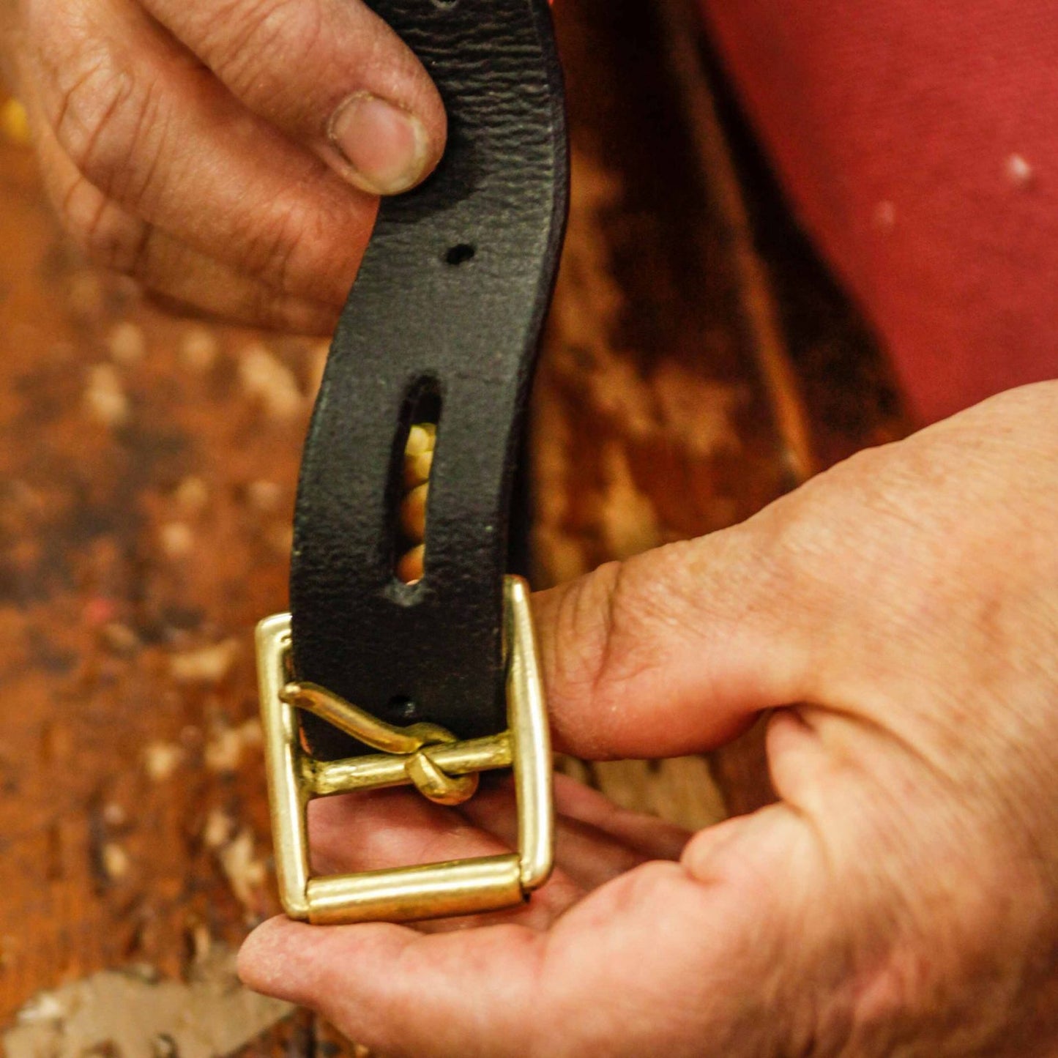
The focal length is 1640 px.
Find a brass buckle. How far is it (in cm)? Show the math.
Position in the image: (406, 767)
Edges: (270, 793), (549, 783)
Size in the image = sqrt((549 - 270)**2 + (793 - 783)**2) = 279 px
Physical size ~ 4.9 cm
Distance from the camera = focal length * physical size / size in the image = 1640 * 4.9 / 279 = 28.8 cm
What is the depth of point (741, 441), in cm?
43.4
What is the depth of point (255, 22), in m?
0.31
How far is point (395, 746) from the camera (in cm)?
29.1
